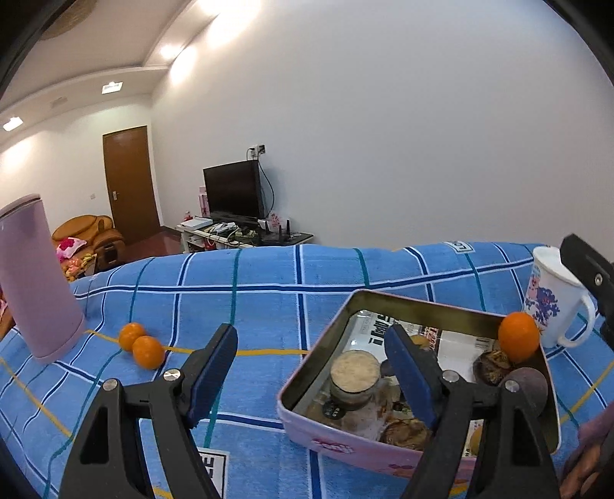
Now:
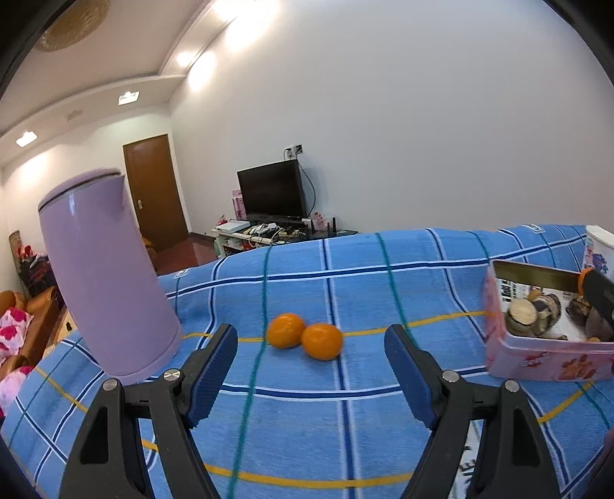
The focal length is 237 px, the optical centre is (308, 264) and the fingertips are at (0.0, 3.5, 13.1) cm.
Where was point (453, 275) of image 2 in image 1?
[308, 302]
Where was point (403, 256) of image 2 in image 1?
[255, 277]
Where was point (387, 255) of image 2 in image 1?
[236, 274]
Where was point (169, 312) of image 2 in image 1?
[75, 310]
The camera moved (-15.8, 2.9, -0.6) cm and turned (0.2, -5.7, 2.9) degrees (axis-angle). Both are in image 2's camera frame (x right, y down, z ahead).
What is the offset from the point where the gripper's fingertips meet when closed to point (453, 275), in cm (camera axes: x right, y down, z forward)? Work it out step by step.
In image 1: (308, 302)
Lens distortion: too large to triangulate
Depth by eye ≈ 26.4 cm
Right of the camera ≈ 18.6 cm
Down from the camera ≈ 1.4 cm
From the fingertips = (right, down, depth) − fingertips = (18.6, 1.4, 26.4) − (0.0, 3.5, 13.1) = (18.6, -2.1, 13.3) cm
Between the fingers? no
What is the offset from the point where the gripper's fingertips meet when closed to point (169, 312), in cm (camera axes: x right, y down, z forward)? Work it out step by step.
In image 1: (75, 310)
Lens distortion: too large to triangulate
Depth by eye ≈ 25.6 cm
Right of the camera ≈ -17.5 cm
Down from the camera ≈ 6.0 cm
From the fingertips = (right, down, depth) − fingertips = (-17.5, 6.0, 25.6) − (0.0, 3.5, 13.1) = (-17.5, 2.5, 12.5) cm
Between the fingers? no
